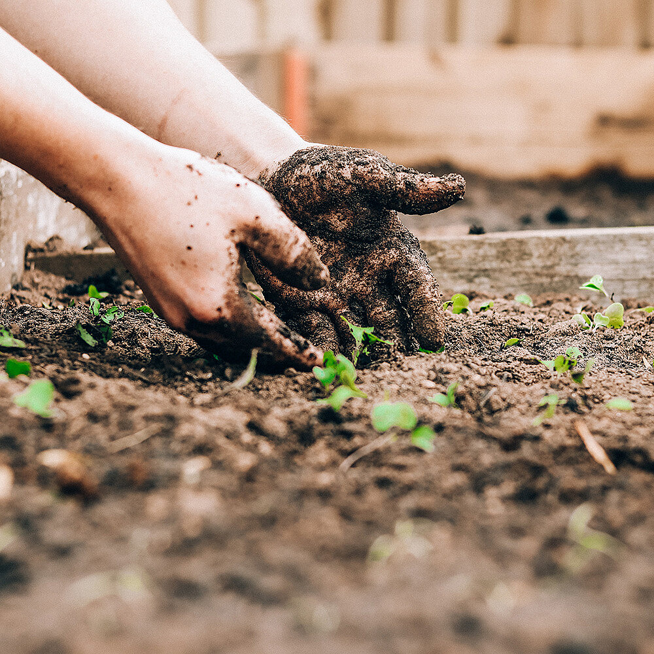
<question>How long would a straight line from the green seedling at <586, 540> to the leaf cluster at <402, 423> be, in cm? Format: JSON</question>
<answer>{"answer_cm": 12.7}</answer>
<question>How wide does the hand have to open to take the green seedling at <586, 540>, in cm? Format: JSON</question>
<answer>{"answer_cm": 3.1}</answer>
<question>To grasp the seedling sprout at <37, 398>, what opening width is needed, in cm? Format: JSON</question>
<answer>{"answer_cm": 2.4}</answer>
<question>Depth to the green seedling at <586, 540>, please. [cm] Format: JSON</question>
<answer>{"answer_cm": 45.8}</answer>
